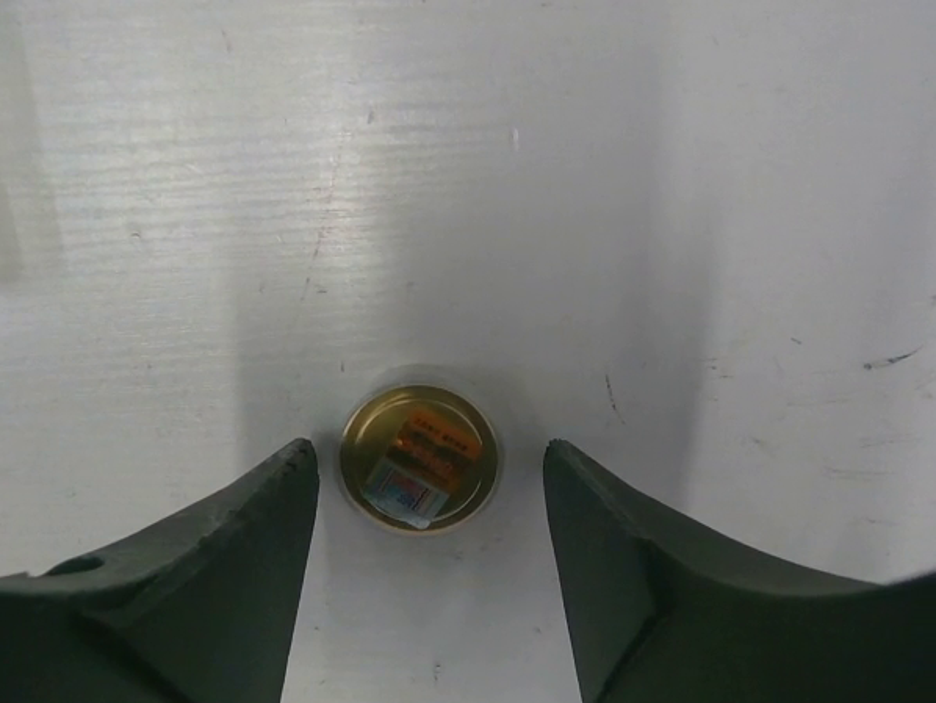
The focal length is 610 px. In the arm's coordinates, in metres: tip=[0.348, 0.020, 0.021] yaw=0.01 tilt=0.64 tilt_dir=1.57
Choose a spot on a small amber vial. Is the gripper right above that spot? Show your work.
Small amber vial: at (417, 457)
Where the gripper would land: (431, 452)
Error right in the picture ≈ -0.003 m
Error up in the picture ≈ 0.002 m
Picture right, in the arm's axes = (cos(yaw), sin(yaw)) = (cos(0.01), sin(0.01)) = (1.000, 0.010)
Picture up, in the arm's axes = (-sin(yaw), cos(yaw)) = (-0.010, 1.000)
Move = error right × picture right + error up × picture up = -0.003 × (1.000, 0.010) + 0.002 × (-0.010, 1.000) = (-0.003, 0.002) m
Target = tip + move = (0.348, 0.020) + (-0.003, 0.002) = (0.345, 0.022) m
Distance to move = √((-0.003)² + 0.002²) = 0.004 m
Lined up (within 0.02 m)? 0.004 < 0.02, so yes
